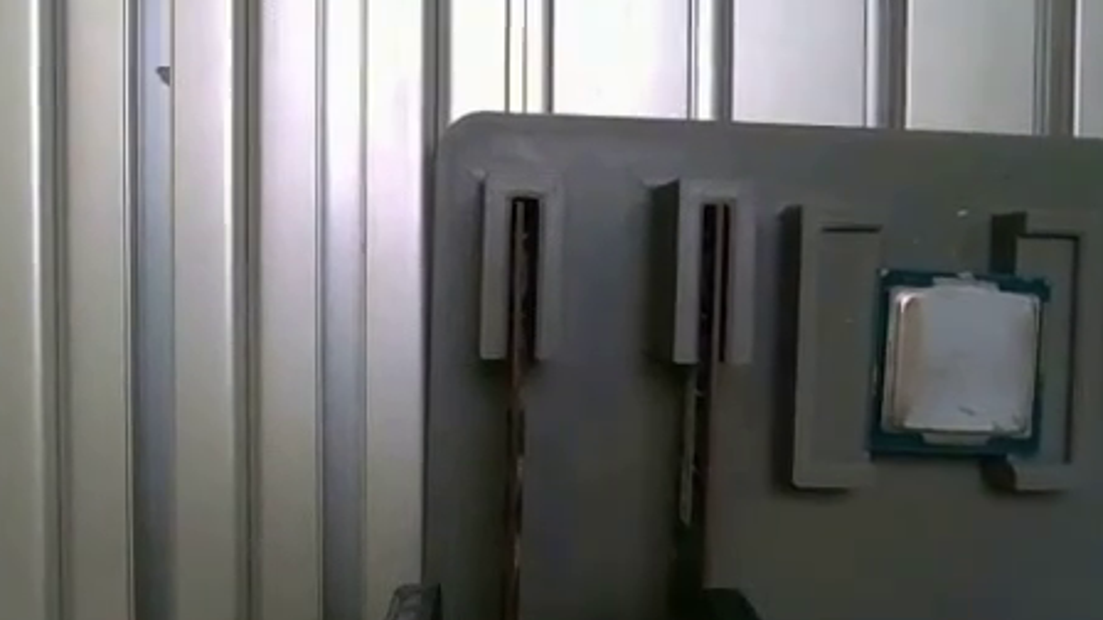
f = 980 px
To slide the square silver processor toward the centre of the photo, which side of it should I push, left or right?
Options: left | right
right
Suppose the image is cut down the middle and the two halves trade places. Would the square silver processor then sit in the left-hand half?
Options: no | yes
yes
